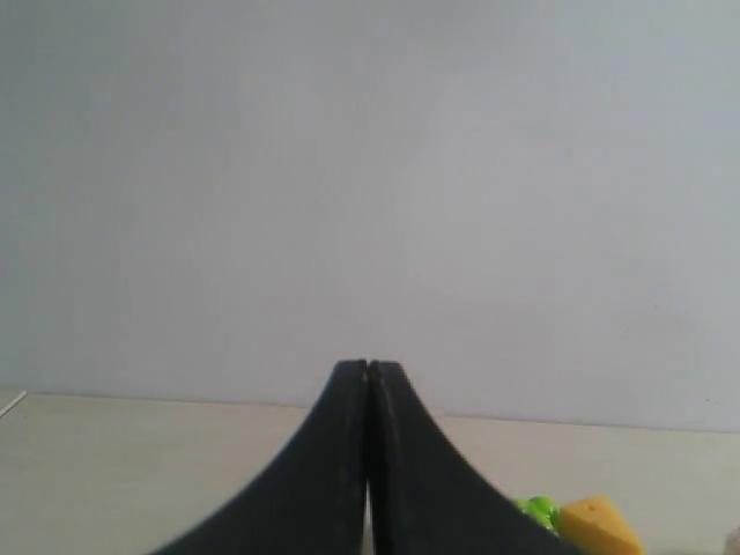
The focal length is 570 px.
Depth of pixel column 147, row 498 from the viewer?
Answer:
52.5 centimetres
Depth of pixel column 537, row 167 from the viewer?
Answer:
62.8 centimetres
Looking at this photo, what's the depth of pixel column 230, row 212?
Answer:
63.6 centimetres
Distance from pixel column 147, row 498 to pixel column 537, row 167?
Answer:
51.2 centimetres
